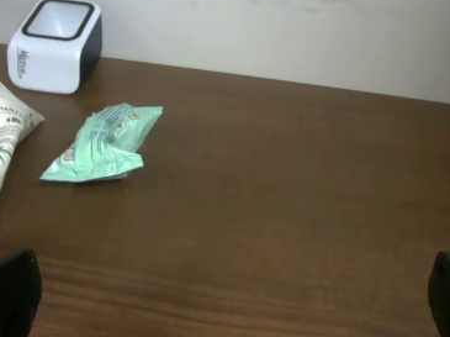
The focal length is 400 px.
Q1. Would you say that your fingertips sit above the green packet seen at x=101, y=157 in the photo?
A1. No

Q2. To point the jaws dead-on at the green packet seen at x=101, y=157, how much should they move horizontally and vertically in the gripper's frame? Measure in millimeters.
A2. Left: 117mm / down: 101mm

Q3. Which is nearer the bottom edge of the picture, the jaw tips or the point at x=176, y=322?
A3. The point at x=176, y=322

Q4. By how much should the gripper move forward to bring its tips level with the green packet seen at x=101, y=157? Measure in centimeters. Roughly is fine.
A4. 23cm

